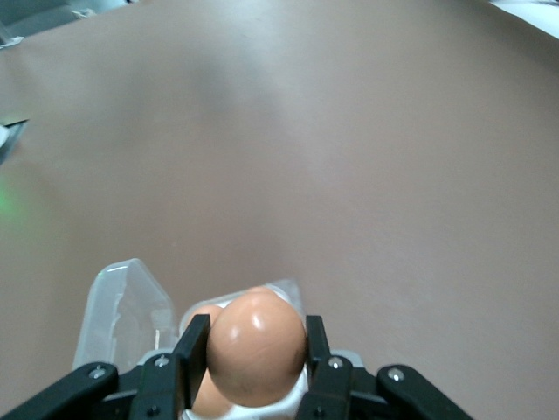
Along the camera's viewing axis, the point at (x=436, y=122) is 442 millimeters out.
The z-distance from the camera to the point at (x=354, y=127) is 470 millimeters.
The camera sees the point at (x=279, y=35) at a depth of 709 millimeters.
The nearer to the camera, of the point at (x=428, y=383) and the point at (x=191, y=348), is the point at (x=428, y=383).
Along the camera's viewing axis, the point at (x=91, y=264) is 415 millimeters out.
